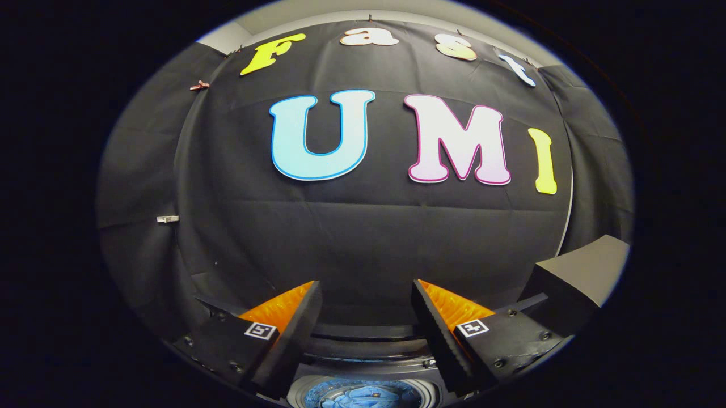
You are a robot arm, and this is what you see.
<question>Please tell me the depth of the point at (384, 283) as seen from the camera. I need it in centimetres. Digits only.</question>
<answer>54.1</answer>
<question>What's the z-distance of the point at (351, 207) from the camera? I need it in centimetres. Digits only.</question>
<answer>50.3</answer>
<question>What's the camera's distance to the point at (293, 236)? I need it in centimetres. Digits only.</question>
<answer>52.0</answer>
<question>camera to the point at (471, 114) distance pls
I need it in centimetres. Digits only.</question>
<answer>44.7</answer>
<question>From the camera's point of view, which is nearer: the point at (372, 139) or the point at (496, 298)?</question>
<answer>point at (372, 139)</answer>
<question>Work out how far the point at (292, 182) is from the camera's viewpoint. I need it in centimetres. Digits only.</question>
<answer>49.2</answer>
